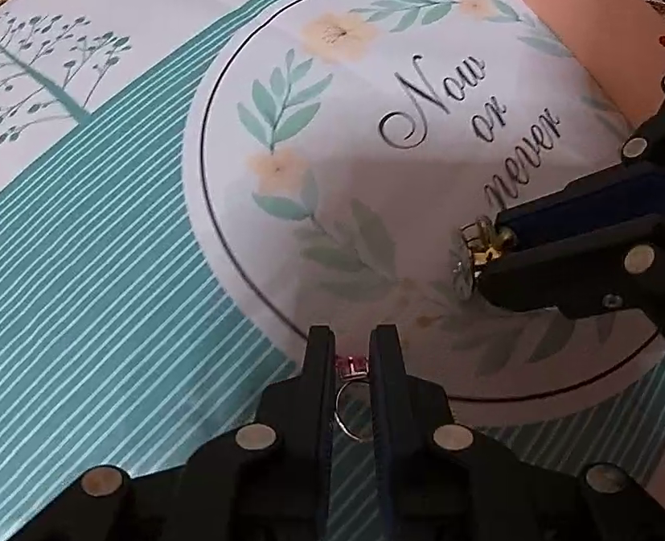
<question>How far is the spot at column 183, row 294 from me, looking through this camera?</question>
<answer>The camera is 14.1 centimetres from the spot at column 183, row 294.</answer>
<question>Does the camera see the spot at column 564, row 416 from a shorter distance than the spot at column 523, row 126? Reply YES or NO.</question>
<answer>YES</answer>
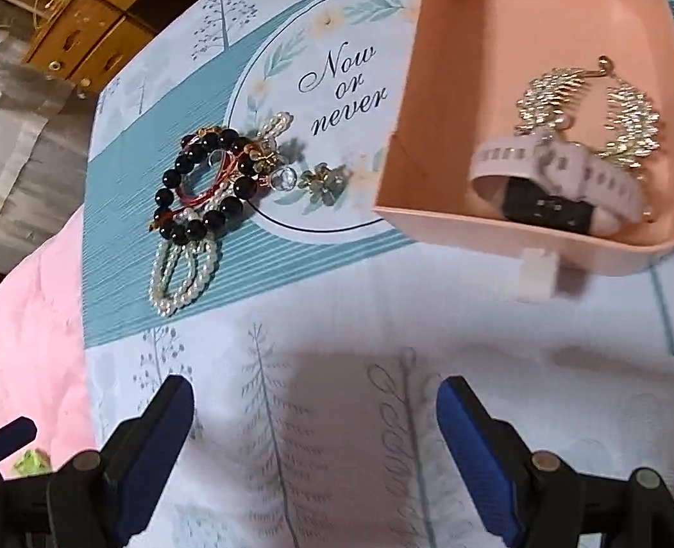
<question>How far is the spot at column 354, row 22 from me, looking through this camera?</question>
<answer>The camera is 23.6 centimetres from the spot at column 354, row 22.</answer>
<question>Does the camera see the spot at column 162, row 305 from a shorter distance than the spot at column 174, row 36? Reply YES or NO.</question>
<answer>YES</answer>
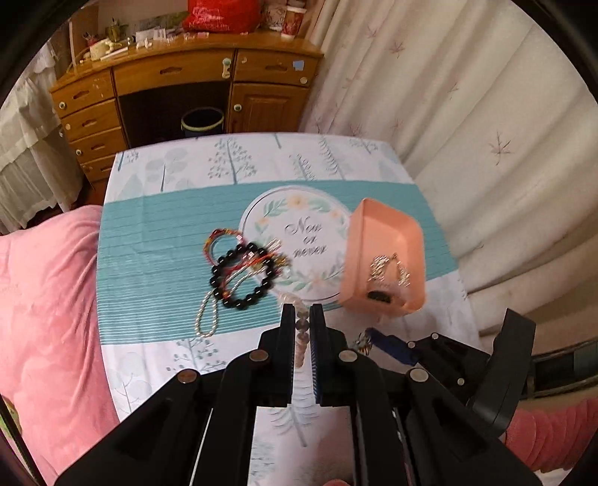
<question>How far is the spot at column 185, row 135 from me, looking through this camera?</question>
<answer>The camera is 101.7 centimetres from the spot at column 185, row 135.</answer>
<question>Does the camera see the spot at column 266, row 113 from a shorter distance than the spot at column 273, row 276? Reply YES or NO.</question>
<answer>NO</answer>
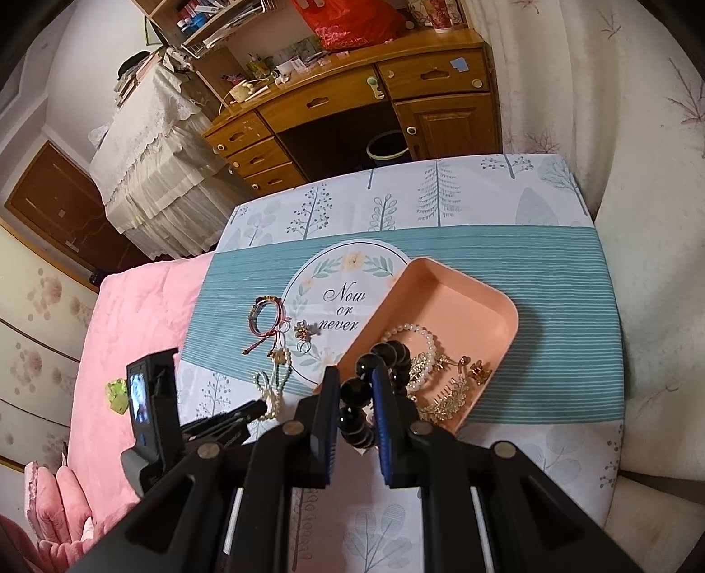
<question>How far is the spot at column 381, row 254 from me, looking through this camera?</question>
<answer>The camera is 35.7 centimetres from the spot at column 381, row 254.</answer>
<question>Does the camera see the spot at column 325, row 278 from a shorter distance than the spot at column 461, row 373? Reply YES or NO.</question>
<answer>NO</answer>
